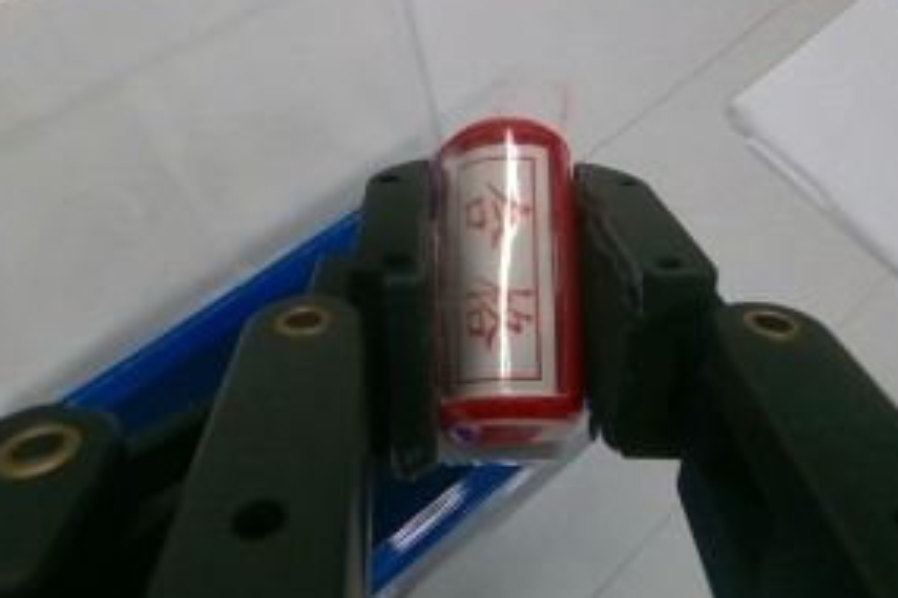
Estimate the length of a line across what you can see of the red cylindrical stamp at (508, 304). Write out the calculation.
Physical span: about 5.0 cm
Endpoints: (503, 120), (512, 444)
Span in pixels = sqrt((512 - 503)^2 + (444 - 120)^2) = 324 px
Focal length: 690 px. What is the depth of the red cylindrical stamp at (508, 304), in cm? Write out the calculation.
Depth = focal length * physical span / span in pixels = 690 * 5.0 / 324 = 10.6 cm
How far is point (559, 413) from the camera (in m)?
0.099
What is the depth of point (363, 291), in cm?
8.6
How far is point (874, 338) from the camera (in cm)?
20.6
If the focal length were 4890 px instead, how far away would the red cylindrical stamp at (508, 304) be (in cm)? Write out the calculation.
Depth = focal length * physical span / span in pixels = 4890 * 5.0 / 324 = 75.5 cm
